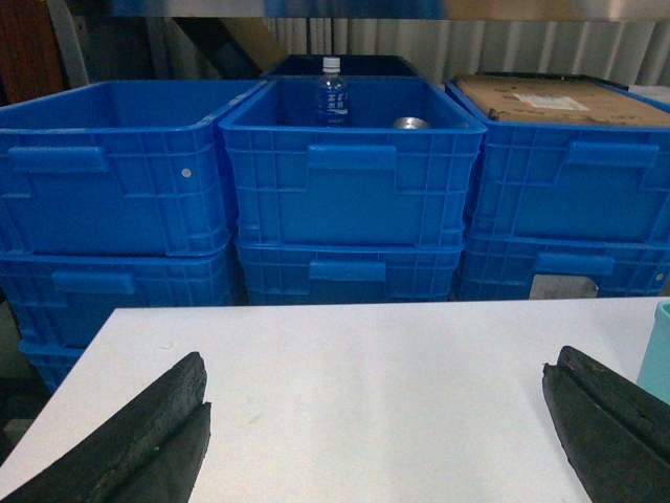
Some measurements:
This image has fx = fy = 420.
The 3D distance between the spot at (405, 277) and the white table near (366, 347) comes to six inches.
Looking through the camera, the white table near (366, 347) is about nineteen inches away.
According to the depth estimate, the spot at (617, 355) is eighteen inches from the camera.
